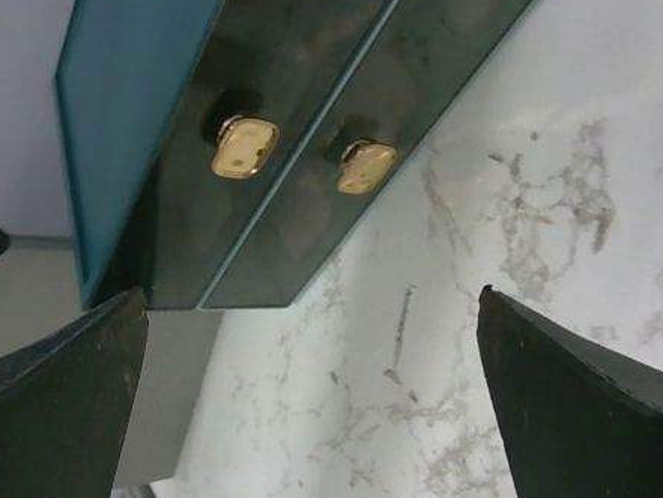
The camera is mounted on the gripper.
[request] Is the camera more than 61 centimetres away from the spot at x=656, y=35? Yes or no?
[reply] no
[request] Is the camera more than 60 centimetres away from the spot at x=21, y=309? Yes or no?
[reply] no
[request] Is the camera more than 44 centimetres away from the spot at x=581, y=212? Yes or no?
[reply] no
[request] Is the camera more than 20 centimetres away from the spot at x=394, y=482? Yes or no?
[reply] yes
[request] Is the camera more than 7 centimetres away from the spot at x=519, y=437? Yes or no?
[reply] yes
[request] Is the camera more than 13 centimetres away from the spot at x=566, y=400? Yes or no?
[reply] no
